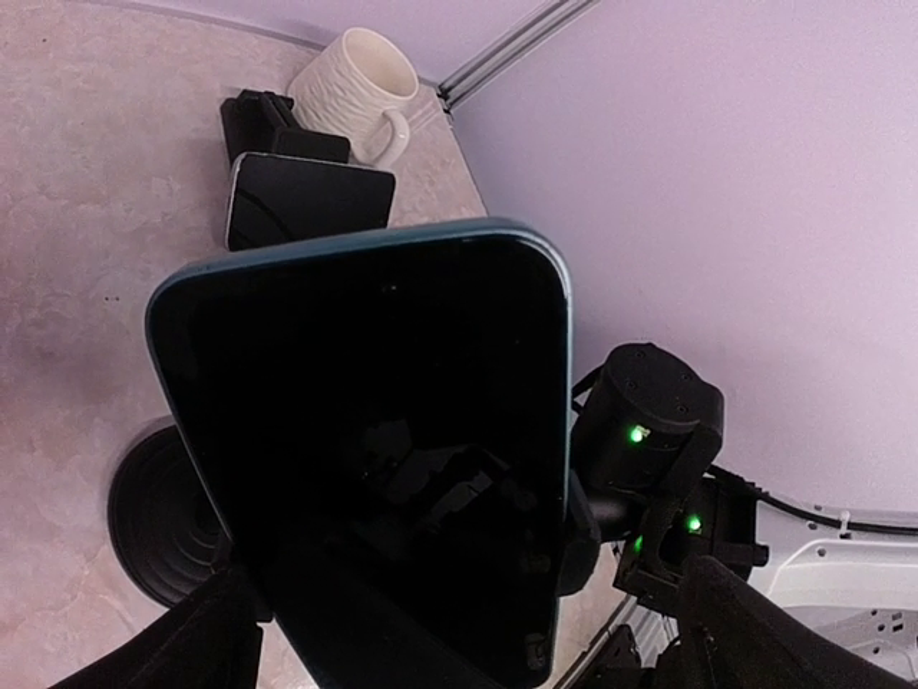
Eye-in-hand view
Given the wrist camera frame, should the end effector be moved up or down to point directly at the phone near [373, 431]?
=> up
Tell me the distance between the camera and the phone near [373, 431]. Measure in inches. No need to be exact. Leave out the unit.
=> 3
